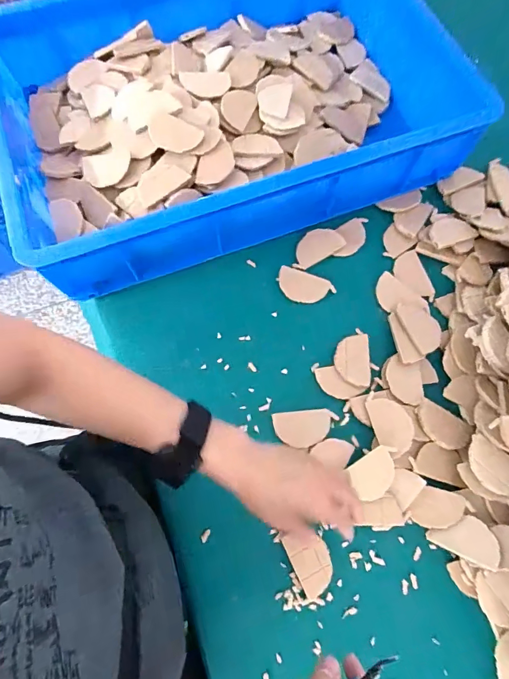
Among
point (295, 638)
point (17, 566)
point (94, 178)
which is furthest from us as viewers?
point (94, 178)

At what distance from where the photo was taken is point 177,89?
0.53 m

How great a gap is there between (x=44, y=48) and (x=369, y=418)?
0.72 meters

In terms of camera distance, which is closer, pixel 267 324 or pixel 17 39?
pixel 267 324

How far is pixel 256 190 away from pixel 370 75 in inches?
14.51

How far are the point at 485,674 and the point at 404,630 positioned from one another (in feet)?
0.28

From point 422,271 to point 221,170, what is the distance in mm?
304

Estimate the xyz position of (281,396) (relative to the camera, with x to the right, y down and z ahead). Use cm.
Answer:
(3.4, 7.1, 49.6)

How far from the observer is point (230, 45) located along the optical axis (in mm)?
589

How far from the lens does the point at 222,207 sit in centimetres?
45.3

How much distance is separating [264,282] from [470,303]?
0.27 metres

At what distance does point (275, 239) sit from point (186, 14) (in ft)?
1.29

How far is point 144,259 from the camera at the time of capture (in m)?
0.49

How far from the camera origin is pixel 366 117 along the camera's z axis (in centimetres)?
60.7

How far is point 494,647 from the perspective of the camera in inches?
16.22

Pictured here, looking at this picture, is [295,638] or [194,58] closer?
[295,638]

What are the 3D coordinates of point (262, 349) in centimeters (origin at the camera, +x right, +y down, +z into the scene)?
(1.0, 1.4, 52.0)

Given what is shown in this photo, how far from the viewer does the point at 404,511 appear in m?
0.45

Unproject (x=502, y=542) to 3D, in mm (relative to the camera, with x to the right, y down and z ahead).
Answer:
(259, 211, 414)

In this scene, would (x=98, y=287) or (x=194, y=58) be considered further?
(x=194, y=58)

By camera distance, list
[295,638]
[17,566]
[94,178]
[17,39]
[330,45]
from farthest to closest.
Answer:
[330,45], [17,39], [94,178], [295,638], [17,566]

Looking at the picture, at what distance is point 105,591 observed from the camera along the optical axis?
25.8 cm

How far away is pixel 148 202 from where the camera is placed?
0.50 m
